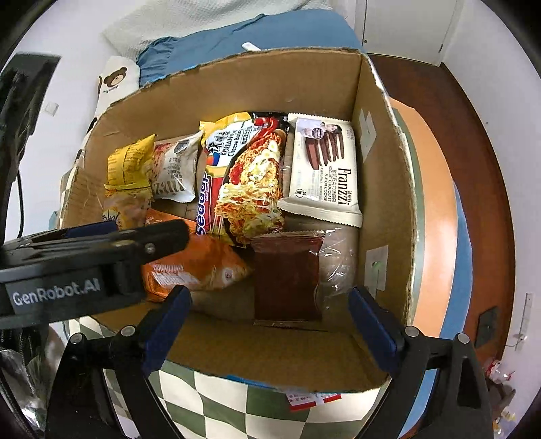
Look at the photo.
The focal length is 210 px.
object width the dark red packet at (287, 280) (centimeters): 6
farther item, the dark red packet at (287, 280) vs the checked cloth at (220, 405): checked cloth
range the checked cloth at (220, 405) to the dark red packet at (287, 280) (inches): 8
